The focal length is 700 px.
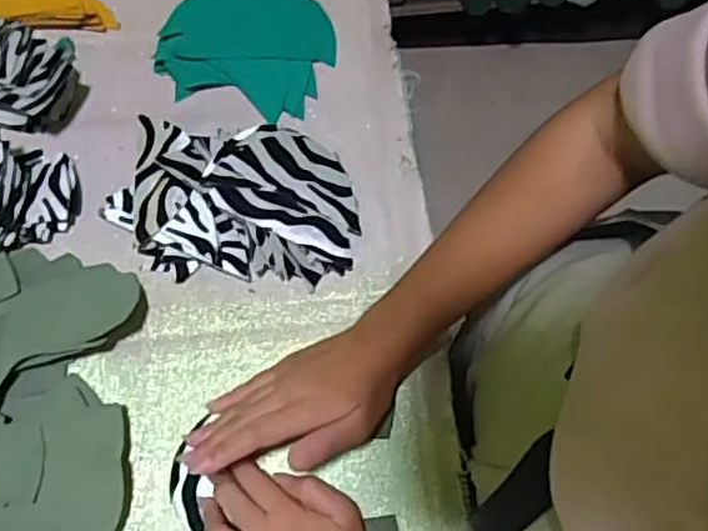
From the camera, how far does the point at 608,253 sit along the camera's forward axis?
1.381 feet

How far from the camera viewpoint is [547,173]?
0.413m

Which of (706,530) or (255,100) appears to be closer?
(706,530)

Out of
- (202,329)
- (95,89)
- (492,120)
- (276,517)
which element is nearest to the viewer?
(276,517)

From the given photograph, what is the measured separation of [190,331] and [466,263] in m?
0.206

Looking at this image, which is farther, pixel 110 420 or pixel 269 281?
pixel 269 281

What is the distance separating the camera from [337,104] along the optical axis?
0.568 m

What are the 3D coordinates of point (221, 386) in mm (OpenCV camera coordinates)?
(-95, 87, 493)

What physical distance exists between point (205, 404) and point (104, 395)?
0.073m

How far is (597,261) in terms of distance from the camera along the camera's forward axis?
0.419 metres

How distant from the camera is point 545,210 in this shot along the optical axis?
1.377 ft

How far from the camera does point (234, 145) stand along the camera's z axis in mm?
513

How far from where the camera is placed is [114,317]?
1.611ft

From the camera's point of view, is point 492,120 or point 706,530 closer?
point 706,530

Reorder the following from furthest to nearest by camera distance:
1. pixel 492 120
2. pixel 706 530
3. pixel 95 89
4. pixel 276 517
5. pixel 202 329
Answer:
pixel 492 120, pixel 95 89, pixel 202 329, pixel 276 517, pixel 706 530

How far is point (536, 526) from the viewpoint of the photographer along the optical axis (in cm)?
37.7

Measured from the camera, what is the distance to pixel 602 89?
1.311ft

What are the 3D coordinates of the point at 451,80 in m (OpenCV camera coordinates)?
(0.191, -0.367, 1.413)

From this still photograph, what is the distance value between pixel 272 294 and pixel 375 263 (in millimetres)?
80

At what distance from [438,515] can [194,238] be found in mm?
257

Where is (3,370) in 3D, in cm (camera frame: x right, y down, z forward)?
(-23.8, 7.1, 45.4)

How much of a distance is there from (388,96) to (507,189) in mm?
190

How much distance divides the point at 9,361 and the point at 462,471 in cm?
31.8
